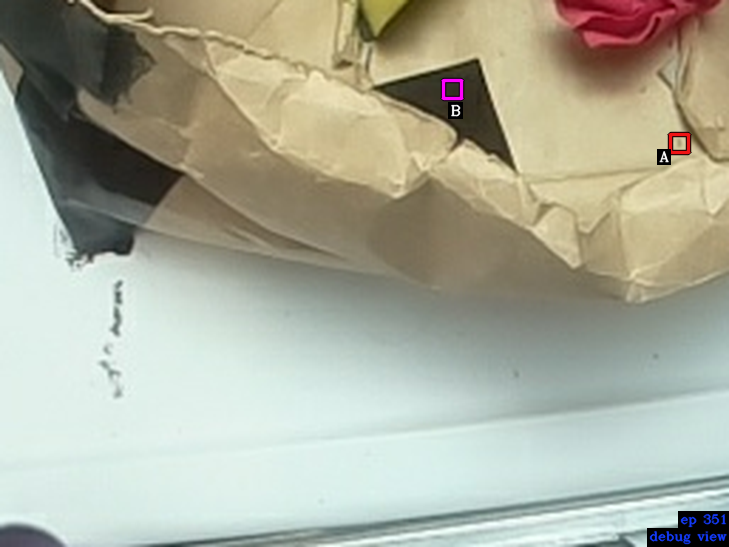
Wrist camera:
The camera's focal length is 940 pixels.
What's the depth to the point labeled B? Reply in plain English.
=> Relative to the camera, the point labeled B sits at a depth of 0.288 metres.
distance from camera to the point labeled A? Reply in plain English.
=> Seen from the camera, the point labeled A lies at a depth of 0.282 metres.
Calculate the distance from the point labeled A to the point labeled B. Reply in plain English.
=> In the real scene, the point labeled A and the point labeled B are separated by 0.072 metres, point to point.
